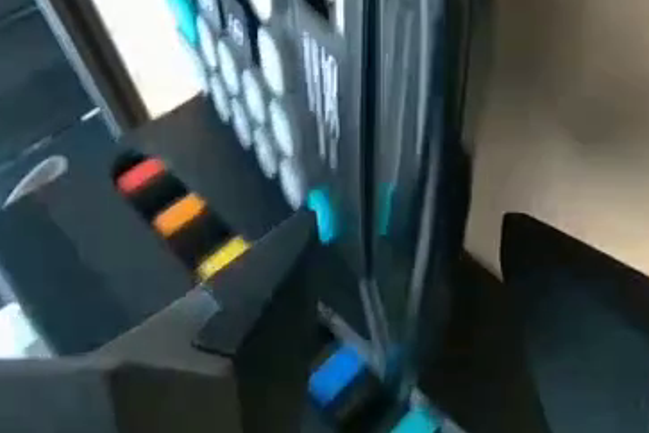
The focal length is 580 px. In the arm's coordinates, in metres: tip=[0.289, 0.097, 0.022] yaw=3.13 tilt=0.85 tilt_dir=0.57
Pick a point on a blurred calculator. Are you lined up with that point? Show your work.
Blurred calculator: at (358, 117)
Where the gripper would land if lowered straight down: (415, 238)
Offset right in the picture ≈ -0.013 m
Offset up in the picture ≈ 0.023 m
Picture right, in the arm's axes = (cos(yaw), sin(yaw)) = (cos(3.13), sin(3.13)) = (-1.000, 0.012)
Picture up, in the arm's axes = (-sin(yaw), cos(yaw)) = (-0.012, -1.000)
Move = offset right × picture right + offset up × picture up = -0.013 × (-1.000, 0.012) + 0.023 × (-0.012, -1.000) = (0.013, -0.023) m
Target = tip + move = (0.289, 0.097) + (0.013, -0.023) = (0.302, 0.074) m
Distance to move = √(0.013² + (-0.023)²) = 0.026 m
Lined up (within 0.02 m)? 0.026 ≥ 0.02, so no
